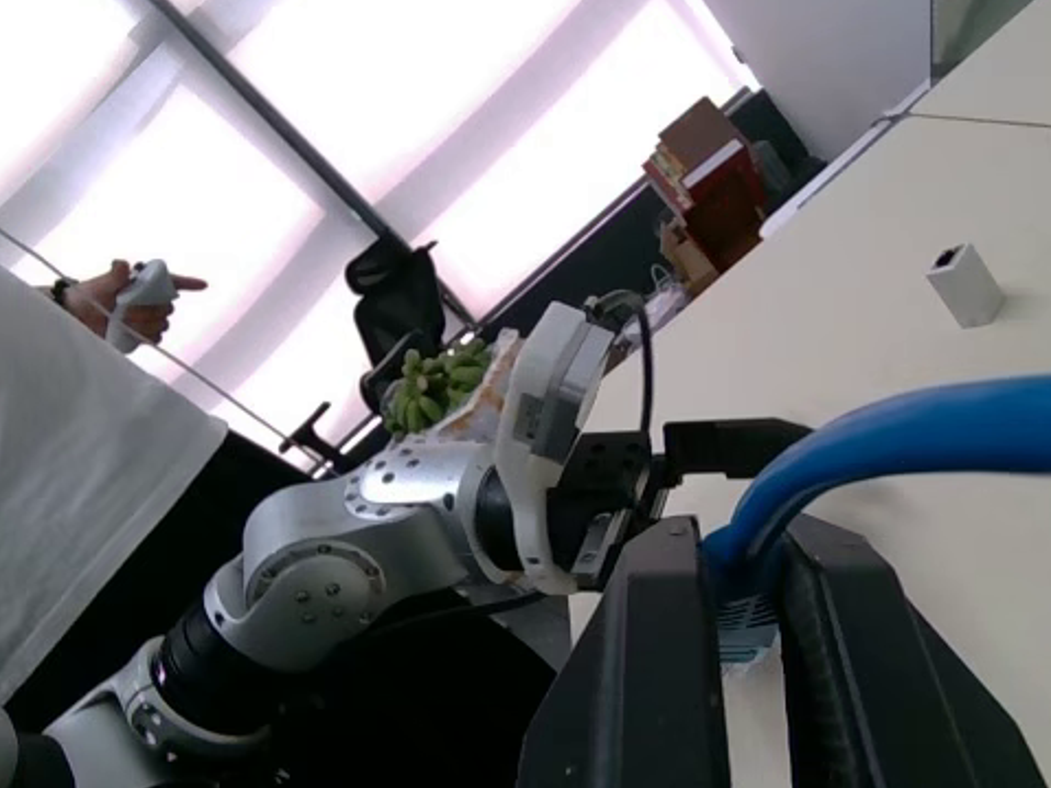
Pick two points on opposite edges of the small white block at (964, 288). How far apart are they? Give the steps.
Real span: about 2.6 cm
Endpoints: (943, 302), (989, 272)
Apparent span = sqrt((989 - 943)^2 + (302 - 272)^2) = 55 px
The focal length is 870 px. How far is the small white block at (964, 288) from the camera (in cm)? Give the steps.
Distance = focal length * real span / apparent span = 870 * 2.6 / 55 = 41.1 cm
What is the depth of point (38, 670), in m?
0.814
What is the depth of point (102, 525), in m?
0.858
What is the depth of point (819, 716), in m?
0.069
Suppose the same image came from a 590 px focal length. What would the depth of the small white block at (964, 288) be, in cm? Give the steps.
Distance = focal length * real span / apparent span = 590 * 2.6 / 55 = 27.9 cm
